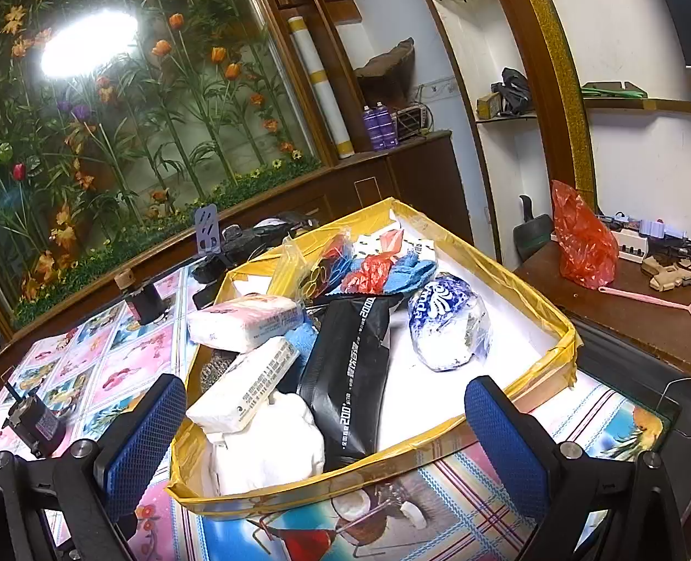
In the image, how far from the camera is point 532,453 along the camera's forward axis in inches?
2.51

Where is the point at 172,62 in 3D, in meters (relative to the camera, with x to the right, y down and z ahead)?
(-0.752, -0.978, 1.126)

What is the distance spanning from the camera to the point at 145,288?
18.74 inches

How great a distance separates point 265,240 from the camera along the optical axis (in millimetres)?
594

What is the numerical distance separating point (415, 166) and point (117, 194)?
1372mm

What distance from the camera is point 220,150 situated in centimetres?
138.1

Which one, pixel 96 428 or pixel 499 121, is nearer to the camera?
pixel 96 428

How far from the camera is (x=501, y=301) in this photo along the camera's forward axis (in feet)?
0.708

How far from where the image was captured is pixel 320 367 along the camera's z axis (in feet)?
0.630

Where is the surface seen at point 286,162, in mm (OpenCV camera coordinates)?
(-269, -545, 1473)

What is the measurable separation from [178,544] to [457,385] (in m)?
0.201

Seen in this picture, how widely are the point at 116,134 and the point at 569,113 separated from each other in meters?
1.759

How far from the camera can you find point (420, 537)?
0.123 meters

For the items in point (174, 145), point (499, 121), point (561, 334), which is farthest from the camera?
point (174, 145)

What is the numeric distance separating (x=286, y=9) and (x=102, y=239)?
4.896 feet

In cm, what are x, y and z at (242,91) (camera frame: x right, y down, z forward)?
(-46.6, -87.8, 133.4)

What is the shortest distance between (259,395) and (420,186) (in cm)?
153.8

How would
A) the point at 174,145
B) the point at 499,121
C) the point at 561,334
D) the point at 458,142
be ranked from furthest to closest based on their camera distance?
the point at 458,142 → the point at 174,145 → the point at 499,121 → the point at 561,334

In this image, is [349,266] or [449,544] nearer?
[449,544]

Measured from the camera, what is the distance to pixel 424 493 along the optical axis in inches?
5.67

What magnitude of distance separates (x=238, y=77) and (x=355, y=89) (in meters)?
0.560

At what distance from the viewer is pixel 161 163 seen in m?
1.265
